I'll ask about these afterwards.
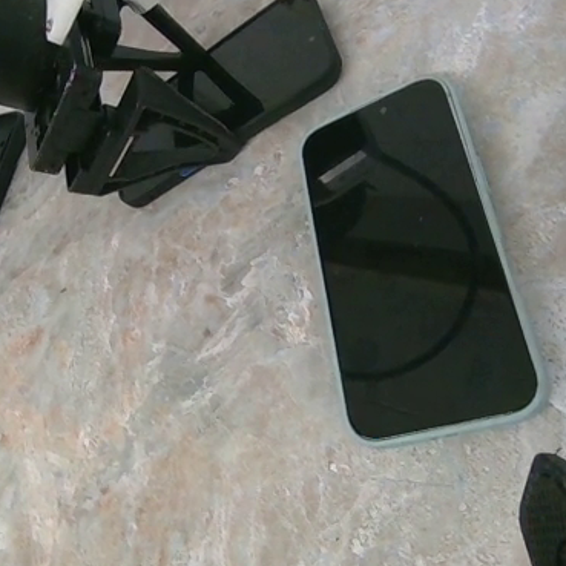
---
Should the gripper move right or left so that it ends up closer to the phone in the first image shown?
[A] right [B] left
A
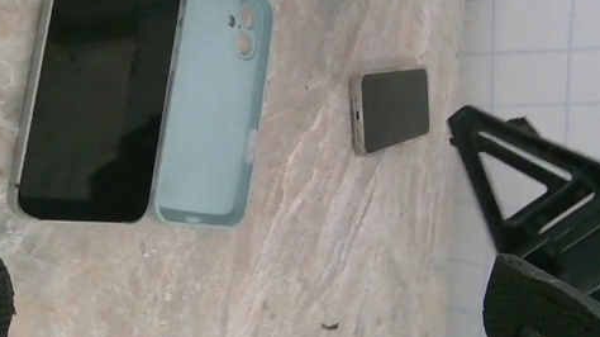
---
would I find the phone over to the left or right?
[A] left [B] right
A
